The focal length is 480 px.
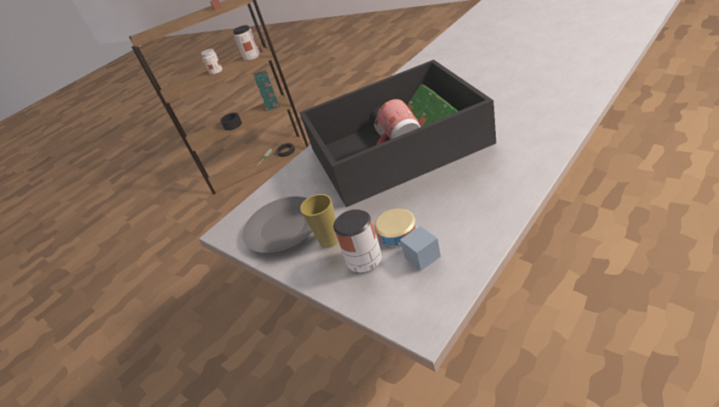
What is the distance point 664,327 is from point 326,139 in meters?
1.151

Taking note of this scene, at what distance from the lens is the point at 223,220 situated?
1.202 m

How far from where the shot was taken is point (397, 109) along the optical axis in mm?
1142

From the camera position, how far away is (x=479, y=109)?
1.105 m

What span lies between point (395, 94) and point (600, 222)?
1007 mm

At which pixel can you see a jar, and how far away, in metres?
(396, 119), 1.125 metres

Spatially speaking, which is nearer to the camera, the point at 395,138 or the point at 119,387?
the point at 395,138

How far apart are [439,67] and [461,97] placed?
0.388 feet

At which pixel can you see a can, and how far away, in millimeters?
(394, 226), 988 millimeters

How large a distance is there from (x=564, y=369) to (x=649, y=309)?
1.148ft

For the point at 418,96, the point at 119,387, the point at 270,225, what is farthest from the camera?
the point at 119,387

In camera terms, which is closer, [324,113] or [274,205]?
[274,205]

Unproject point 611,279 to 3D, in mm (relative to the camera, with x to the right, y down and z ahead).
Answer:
(845, 254, 1621)

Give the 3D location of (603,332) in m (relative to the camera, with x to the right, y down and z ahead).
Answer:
(0.748, 0.397, 1.486)

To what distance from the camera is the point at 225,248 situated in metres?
1.120

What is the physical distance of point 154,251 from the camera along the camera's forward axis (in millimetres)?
2328

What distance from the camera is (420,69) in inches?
52.15

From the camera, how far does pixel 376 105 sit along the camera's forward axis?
4.392 ft

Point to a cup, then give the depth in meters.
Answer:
(320, 220), 0.977 meters

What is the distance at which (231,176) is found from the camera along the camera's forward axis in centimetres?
266.2
